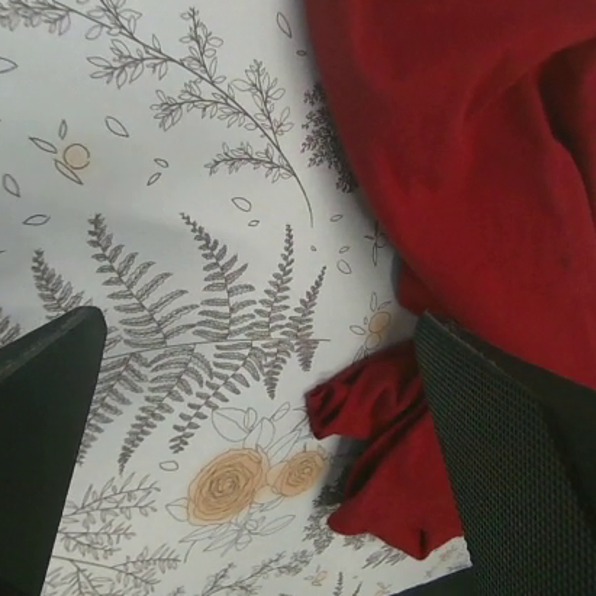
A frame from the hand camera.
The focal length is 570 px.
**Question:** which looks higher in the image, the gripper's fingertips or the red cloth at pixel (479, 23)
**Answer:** the red cloth at pixel (479, 23)

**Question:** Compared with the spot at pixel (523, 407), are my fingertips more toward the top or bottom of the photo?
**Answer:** top

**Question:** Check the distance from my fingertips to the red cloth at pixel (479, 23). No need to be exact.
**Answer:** 122 millimeters

